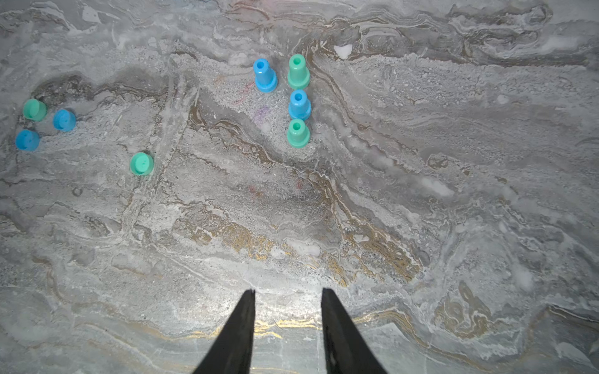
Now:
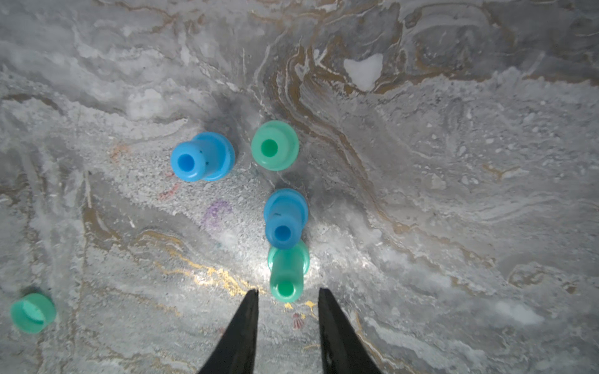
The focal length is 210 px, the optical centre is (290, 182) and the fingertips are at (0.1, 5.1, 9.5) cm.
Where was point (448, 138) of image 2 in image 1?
[385, 82]
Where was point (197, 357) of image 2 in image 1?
[231, 206]
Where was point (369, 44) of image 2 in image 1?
[346, 40]
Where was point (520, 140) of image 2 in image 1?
[422, 85]
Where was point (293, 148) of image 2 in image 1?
[307, 77]
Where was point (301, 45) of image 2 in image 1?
[314, 39]
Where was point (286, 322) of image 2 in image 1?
[291, 184]
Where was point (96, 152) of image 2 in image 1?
[207, 79]
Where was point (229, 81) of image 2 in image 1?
[279, 51]
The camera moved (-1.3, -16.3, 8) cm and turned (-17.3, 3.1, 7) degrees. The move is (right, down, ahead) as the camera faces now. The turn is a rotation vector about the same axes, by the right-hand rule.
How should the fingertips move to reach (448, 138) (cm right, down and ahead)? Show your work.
In image 1: (385, 82)
Lens distortion: small, but non-square pixels can throw off triangulation
Depth ≈ 12.2 cm
Right of the camera ≈ 9.2 cm
Down from the camera ≈ -2.4 cm
From the fingertips = (right, down, depth) - fingertips = (9.2, -2.4, 12.2) - (0.1, 5.1, 9.5) = (9.1, -7.5, 2.7) cm
Between the fingers? no
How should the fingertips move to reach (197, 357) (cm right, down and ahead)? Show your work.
In image 1: (231, 206)
Lens distortion: small
Without the rotation = (231, 206) rotated by (17.3, -3.1, -7) degrees = (218, 150)
Parallax in y = 150 - 357 = -207 px
Pixels from centre = 150 - 182 = -32 px
Depth = (focal length · move down - pixels from centre · move ahead) / parallax = (210 · (-16.3) - (-32) · 8) / (-207) = (-3423 - (-256)) / (-207) = -3167 / (-207) = 15.3 cm
Right of the camera ≈ -6.8 cm
Down from the camera ≈ 11.9 cm
From the fingertips = (right, down, depth) - fingertips = (-6.8, 11.9, 15.3) - (0.1, 5.1, 9.5) = (-6.9, 6.8, 5.8) cm
Between the fingers? no
